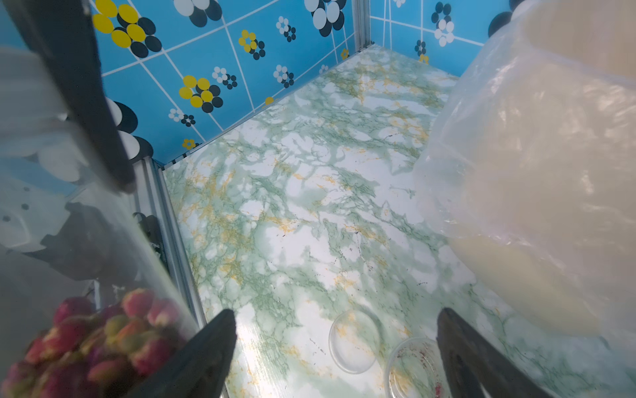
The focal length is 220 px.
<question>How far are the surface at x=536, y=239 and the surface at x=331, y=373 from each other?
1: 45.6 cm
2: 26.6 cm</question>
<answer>2</answer>
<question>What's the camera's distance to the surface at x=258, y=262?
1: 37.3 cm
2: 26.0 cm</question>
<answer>1</answer>
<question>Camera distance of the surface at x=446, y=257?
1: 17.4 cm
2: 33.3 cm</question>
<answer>2</answer>
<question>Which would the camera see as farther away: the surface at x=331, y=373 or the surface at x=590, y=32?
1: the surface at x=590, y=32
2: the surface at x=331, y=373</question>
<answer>2</answer>
